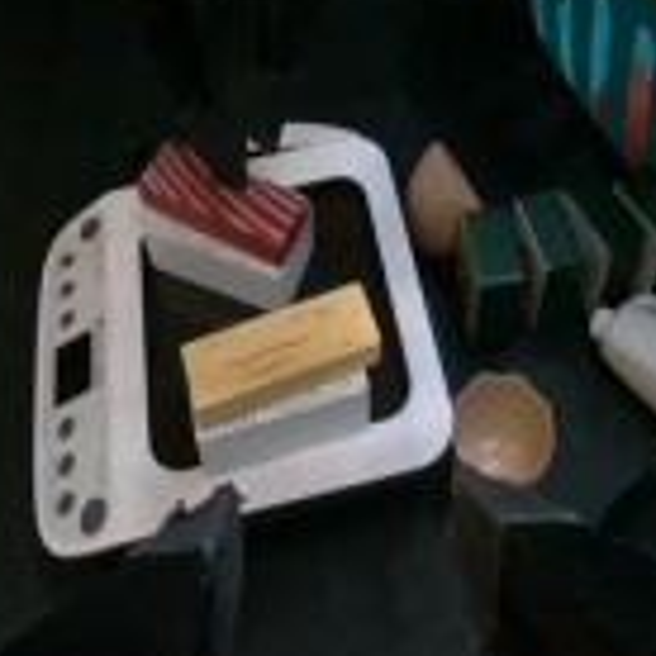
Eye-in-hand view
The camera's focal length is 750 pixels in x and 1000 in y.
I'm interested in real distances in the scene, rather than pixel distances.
(1) What distance is there between the spot at pixel <463, 26> and the spot at pixel <125, 259>?
Solution: ~278 mm
(2) Distance, the tray at <111, 387> to the spot at pixel <354, 159>?
Solution: Looks like 171 mm.
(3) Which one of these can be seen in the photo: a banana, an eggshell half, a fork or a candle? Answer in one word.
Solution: Eggshell
(4) Of the spot at pixel <40, 135> and the tray at <111, 387>, which one is farther from the camera?
Solution: The spot at pixel <40, 135> is farther.
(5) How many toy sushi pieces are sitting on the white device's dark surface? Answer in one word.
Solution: Two
(6) Please estimate how far the spot at pixel <392, 292> lies from the spot at pixel <287, 648>.
Solution: About 148 mm.
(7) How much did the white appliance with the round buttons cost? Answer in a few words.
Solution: Can't tell from the photo
